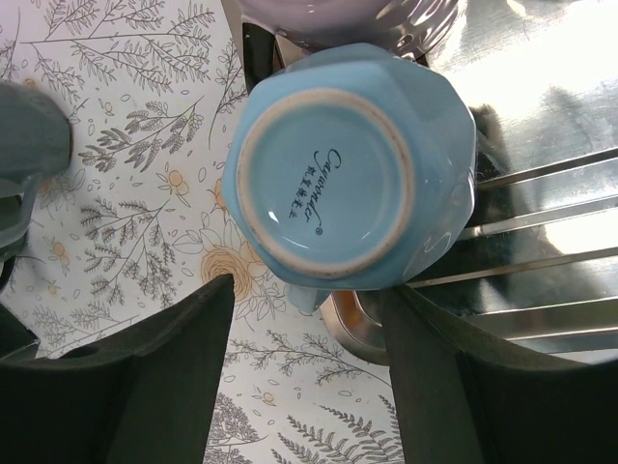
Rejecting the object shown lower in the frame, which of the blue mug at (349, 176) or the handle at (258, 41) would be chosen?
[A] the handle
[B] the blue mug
A
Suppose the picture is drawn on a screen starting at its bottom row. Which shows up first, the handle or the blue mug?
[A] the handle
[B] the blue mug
B
